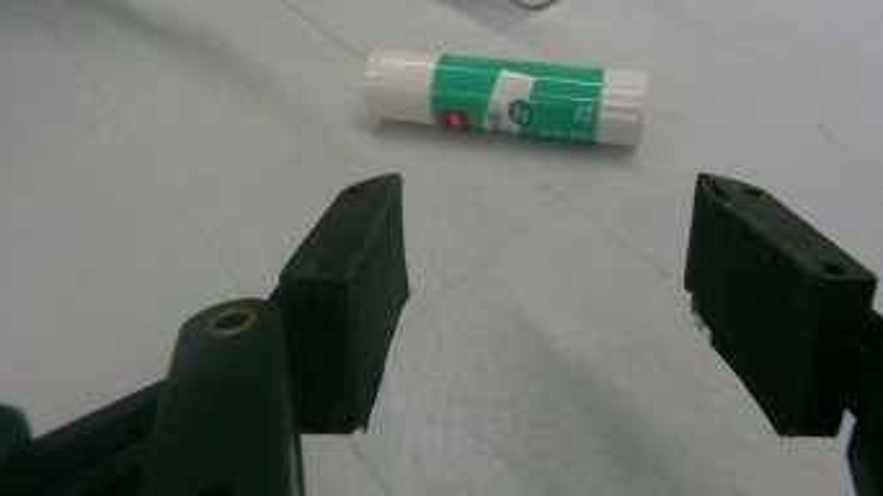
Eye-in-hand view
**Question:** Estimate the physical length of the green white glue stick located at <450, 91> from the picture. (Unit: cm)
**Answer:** ~9.5 cm.

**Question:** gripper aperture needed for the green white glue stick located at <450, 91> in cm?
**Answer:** ~2.3 cm.

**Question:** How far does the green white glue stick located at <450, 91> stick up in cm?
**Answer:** ~2.6 cm.

